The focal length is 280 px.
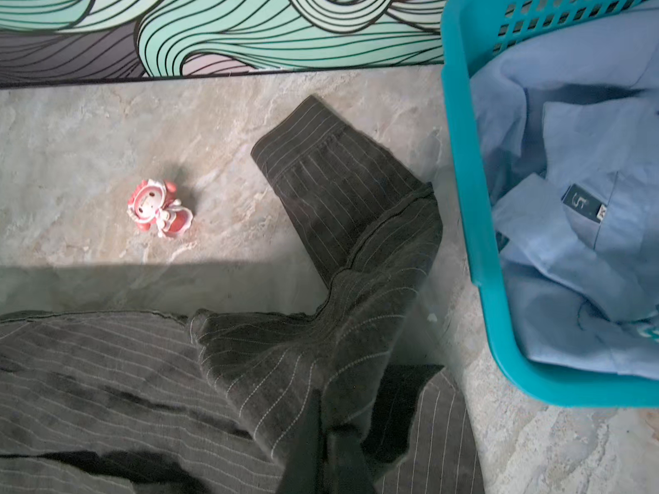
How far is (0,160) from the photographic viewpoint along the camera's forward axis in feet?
1.21

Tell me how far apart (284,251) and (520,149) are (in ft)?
0.73

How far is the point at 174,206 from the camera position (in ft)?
0.96

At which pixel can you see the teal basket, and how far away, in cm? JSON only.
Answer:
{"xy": [463, 171], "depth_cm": 17.8}

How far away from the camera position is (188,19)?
30.6 centimetres

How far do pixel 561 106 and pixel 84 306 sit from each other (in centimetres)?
48.4

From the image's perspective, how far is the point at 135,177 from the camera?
1.098ft

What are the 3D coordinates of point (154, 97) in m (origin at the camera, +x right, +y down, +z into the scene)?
(-0.223, -0.178, 0.350)

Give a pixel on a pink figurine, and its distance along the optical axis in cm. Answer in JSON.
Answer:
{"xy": [159, 207], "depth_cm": 28.9}

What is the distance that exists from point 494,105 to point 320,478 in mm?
259

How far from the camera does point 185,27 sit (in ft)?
1.03

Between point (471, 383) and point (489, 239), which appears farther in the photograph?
point (471, 383)

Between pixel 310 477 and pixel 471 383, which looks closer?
pixel 310 477

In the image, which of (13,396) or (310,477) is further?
(13,396)

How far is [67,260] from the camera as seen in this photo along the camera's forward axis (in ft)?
1.08

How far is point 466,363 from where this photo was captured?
255mm

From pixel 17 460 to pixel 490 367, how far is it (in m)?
0.47

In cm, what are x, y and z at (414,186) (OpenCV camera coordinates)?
(8.4, -5.6, 28.1)

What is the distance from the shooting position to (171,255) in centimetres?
31.2

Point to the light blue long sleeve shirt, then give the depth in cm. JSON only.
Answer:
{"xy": [606, 171], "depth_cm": 21.3}
